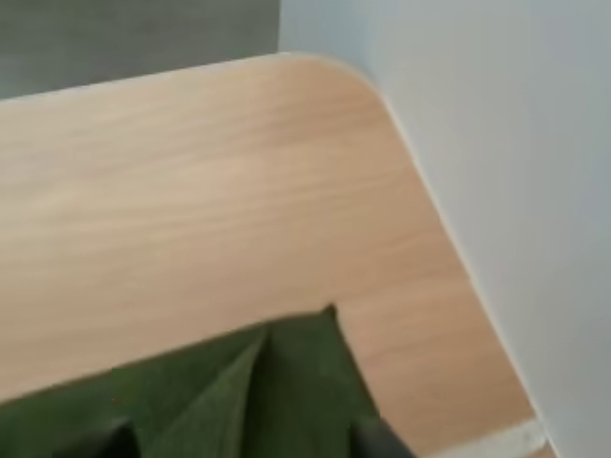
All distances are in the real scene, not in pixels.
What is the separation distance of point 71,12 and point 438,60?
3.910ft

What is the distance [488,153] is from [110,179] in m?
0.16

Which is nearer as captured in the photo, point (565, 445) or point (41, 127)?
point (565, 445)

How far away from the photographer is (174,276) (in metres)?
0.30

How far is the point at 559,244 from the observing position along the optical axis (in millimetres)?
241

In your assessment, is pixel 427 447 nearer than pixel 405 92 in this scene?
Yes

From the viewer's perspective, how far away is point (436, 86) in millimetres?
304

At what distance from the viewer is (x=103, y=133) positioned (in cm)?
33.7

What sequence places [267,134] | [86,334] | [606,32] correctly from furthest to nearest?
1. [267,134]
2. [86,334]
3. [606,32]

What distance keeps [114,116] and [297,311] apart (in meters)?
0.13

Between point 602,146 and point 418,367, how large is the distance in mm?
121

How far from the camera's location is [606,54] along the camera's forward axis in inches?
7.75

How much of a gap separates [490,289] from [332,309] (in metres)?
0.07

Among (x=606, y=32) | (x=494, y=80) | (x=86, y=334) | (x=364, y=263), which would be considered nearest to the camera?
(x=606, y=32)

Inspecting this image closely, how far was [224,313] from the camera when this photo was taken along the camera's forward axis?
29.3 cm

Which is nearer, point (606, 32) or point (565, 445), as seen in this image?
point (606, 32)

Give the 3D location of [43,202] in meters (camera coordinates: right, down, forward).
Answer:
(-0.112, -0.011, 0.314)

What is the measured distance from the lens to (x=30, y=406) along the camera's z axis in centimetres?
26.5

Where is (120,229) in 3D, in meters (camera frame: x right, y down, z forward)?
(-0.079, 0.001, 0.310)

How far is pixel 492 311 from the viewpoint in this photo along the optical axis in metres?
0.30

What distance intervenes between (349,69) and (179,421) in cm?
19.8

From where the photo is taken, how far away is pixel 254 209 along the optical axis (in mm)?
322

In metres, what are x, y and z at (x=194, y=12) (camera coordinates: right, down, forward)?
(-0.205, -0.403, 1.362)
